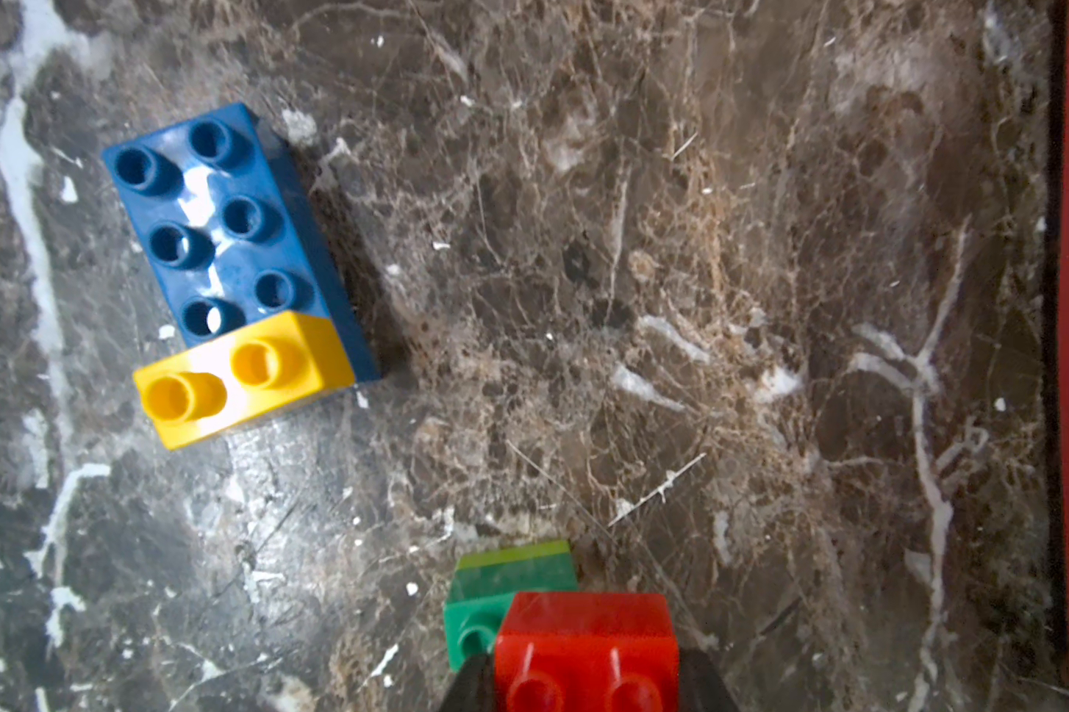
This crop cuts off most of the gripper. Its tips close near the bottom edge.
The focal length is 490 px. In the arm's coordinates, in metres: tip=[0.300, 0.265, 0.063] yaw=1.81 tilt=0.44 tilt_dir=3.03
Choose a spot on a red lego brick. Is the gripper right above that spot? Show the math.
Red lego brick: pixel (587, 649)
Where the gripper would land: (591, 679)
Gap right in the image ≈ -0.002 m
Gap up in the image ≈ 0.012 m
Image right, in the arm's axes = (cos(yaw), sin(yaw)) = (cos(1.81), sin(1.81)) = (-0.237, 0.972)
Image up, in the arm's axes = (-sin(yaw), cos(yaw)) = (-0.972, -0.237)
Move = gap right × image right + gap up × image up = -0.002 × (-0.237, 0.972) + 0.012 × (-0.972, -0.237) = (-0.011, -0.005) m
New position = tip + move = (0.300, 0.265) + (-0.011, -0.005) = (0.289, 0.260) m
Distance to move = √((-0.011)² + (-0.005)²) = 0.012 m
Lined up (within 0.02 m)? 0.012 < 0.02, so yes
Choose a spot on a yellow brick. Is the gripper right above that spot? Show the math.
Yellow brick: pixel (278, 361)
Where the gripper would land: (591, 679)
Gap right in the image ≈ -0.058 m
Gap up in the image ≈ 0.057 m
Image right, in the arm's axes = (cos(yaw), sin(yaw)) = (cos(1.81), sin(1.81)) = (-0.237, 0.972)
Image up, in the arm's axes = (-sin(yaw), cos(yaw)) = (-0.972, -0.237)
Move = gap right × image right + gap up × image up = -0.058 × (-0.237, 0.972) + 0.057 × (-0.972, -0.237) = (-0.042, -0.070) m
New position = tip + move = (0.300, 0.265) + (-0.042, -0.070) = (0.258, 0.195) m
Distance to move = √((-0.042)² + (-0.070)²) = 0.082 m
Lined up (within 0.02 m)? 0.082 ≥ 0.02, so no
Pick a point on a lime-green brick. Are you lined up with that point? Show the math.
Lime-green brick: pixel (494, 575)
Where the gripper would land: (591, 679)
Gap right in the image ≈ -0.020 m
Gap up in the image ≈ 0.007 m
Image right, in the arm's axes = (cos(yaw), sin(yaw)) = (cos(1.81), sin(1.81)) = (-0.237, 0.972)
Image up, in the arm's axes = (-sin(yaw), cos(yaw)) = (-0.972, -0.237)
Move = gap right × image right + gap up × image up = -0.020 × (-0.237, 0.972) + 0.007 × (-0.972, -0.237) = (-0.002, -0.021) m
New position = tip + move = (0.300, 0.265) + (-0.002, -0.021) = (0.298, 0.244) m
Distance to move = √((-0.002)² + (-0.021)²) = 0.021 m
Lined up (within 0.02 m)? 0.021 ≥ 0.02, so no
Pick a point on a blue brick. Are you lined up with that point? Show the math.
Blue brick: pixel (204, 177)
Where the gripper would land: (591, 679)
Gap right in the image ≈ -0.083 m
Gap up in the image ≈ 0.095 m
Image right, in the arm's axes = (cos(yaw), sin(yaw)) = (cos(1.81), sin(1.81)) = (-0.237, 0.972)
Image up, in the arm's axes = (-sin(yaw), cos(yaw)) = (-0.972, -0.237)
Move = gap right × image right + gap up × image up = -0.083 × (-0.237, 0.972) + 0.095 × (-0.972, -0.237) = (-0.073, -0.103) m
New position = tip + move = (0.300, 0.265) + (-0.073, -0.103) = (0.227, 0.162) m
Distance to move = √((-0.073)² + (-0.103)²) = 0.126 m
Lined up (within 0.02 m)? 0.126 ≥ 0.02, so no
